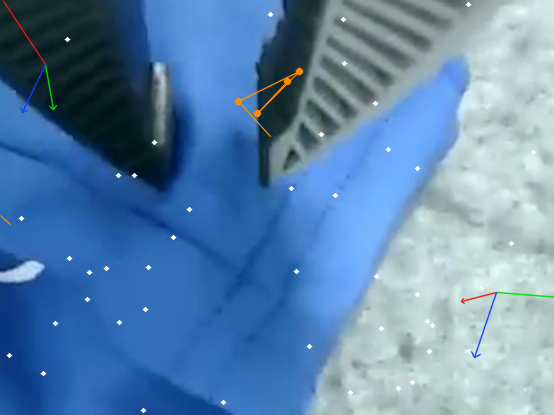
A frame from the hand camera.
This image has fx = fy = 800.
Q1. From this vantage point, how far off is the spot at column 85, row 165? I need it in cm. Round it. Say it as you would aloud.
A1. fourteen centimetres

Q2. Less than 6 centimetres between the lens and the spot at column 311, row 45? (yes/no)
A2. no

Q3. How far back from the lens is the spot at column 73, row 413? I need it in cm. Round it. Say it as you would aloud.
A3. fourteen centimetres

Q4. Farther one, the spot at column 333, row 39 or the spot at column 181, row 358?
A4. the spot at column 181, row 358

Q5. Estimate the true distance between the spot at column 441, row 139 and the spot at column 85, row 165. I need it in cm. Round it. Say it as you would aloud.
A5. seven centimetres

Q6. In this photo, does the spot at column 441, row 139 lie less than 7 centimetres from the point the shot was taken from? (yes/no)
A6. no

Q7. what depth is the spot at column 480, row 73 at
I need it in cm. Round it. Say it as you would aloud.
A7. eighteen centimetres

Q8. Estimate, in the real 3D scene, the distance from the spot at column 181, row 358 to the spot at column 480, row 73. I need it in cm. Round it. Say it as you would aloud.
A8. nine centimetres

